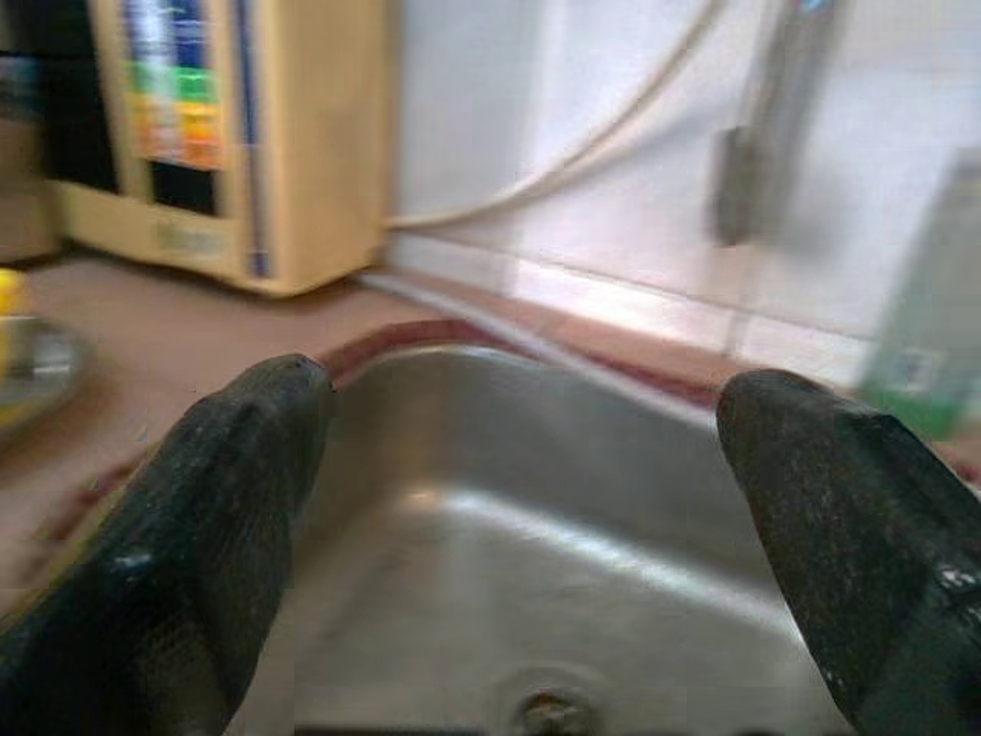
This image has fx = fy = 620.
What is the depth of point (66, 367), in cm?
29.1
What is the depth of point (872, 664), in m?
0.065
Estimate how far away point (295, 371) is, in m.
0.092
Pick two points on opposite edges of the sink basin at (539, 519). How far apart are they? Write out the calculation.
Real span ≈ 21.8 cm
Opposite edges: (539, 694), (540, 363)
Apparent span = √((540 − 539)² + (694 − 363)²) = 331 px
